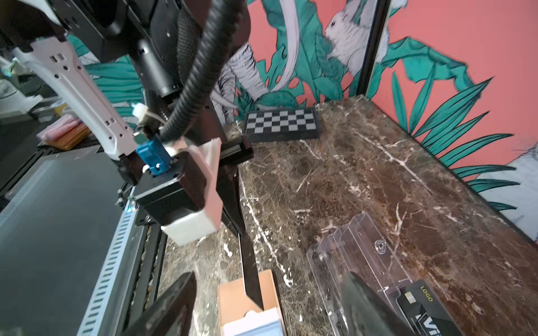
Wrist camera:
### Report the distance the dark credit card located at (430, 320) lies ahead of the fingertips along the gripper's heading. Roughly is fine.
7 cm in the pointing direction.

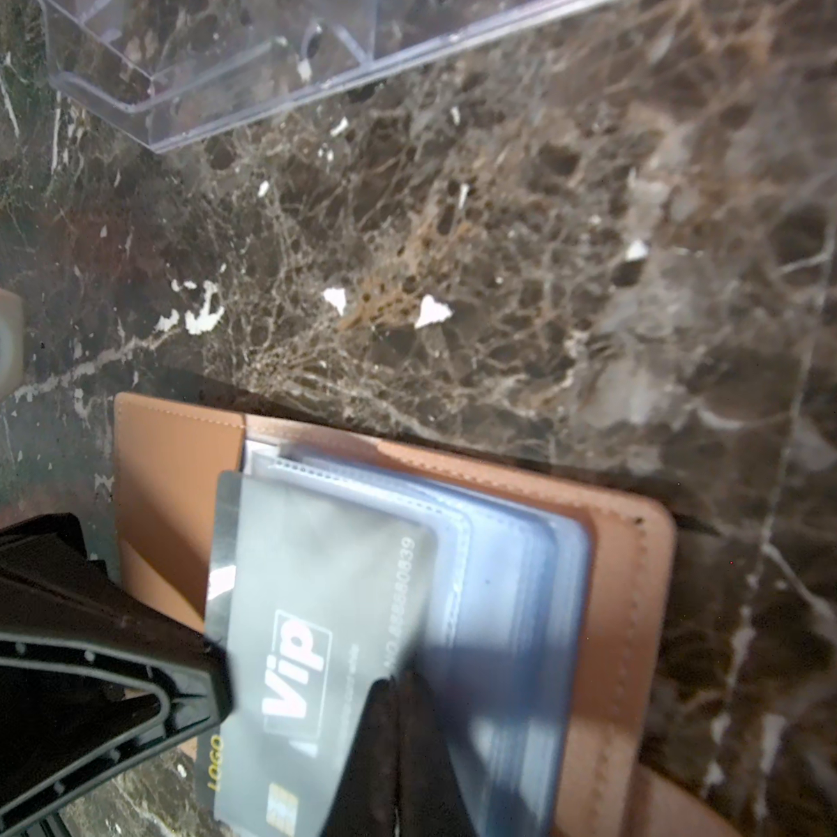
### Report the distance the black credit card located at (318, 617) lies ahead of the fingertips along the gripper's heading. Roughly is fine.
1 cm in the pointing direction.

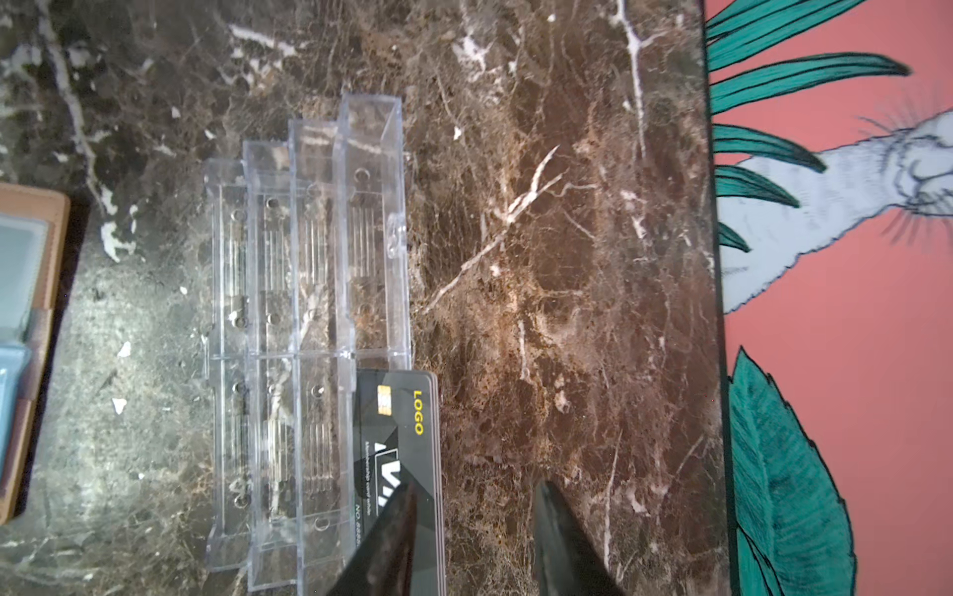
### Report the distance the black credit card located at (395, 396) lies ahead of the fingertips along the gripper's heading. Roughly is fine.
4 cm in the pointing direction.

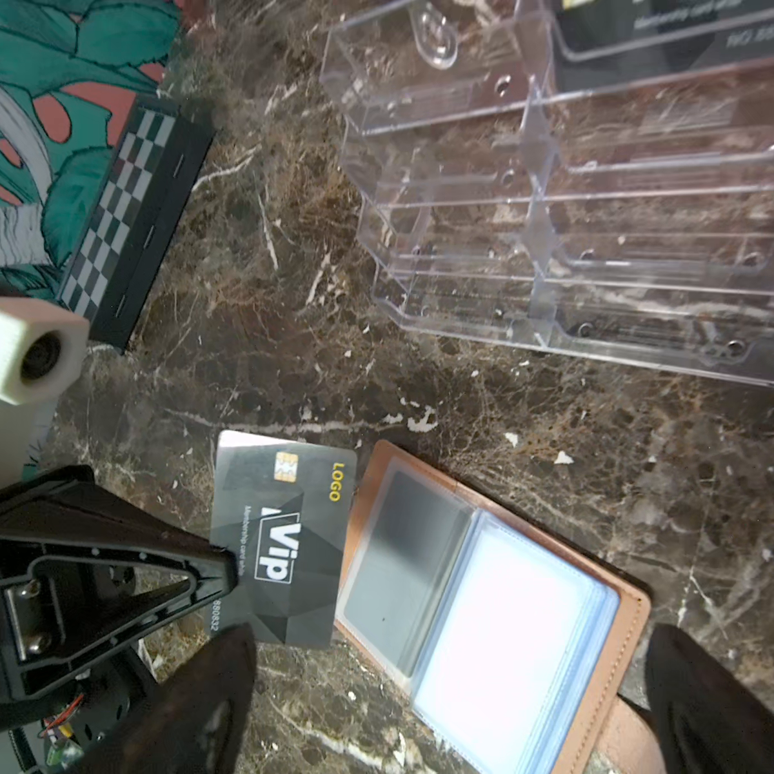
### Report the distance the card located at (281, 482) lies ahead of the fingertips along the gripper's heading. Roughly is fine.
8 cm in the pointing direction.

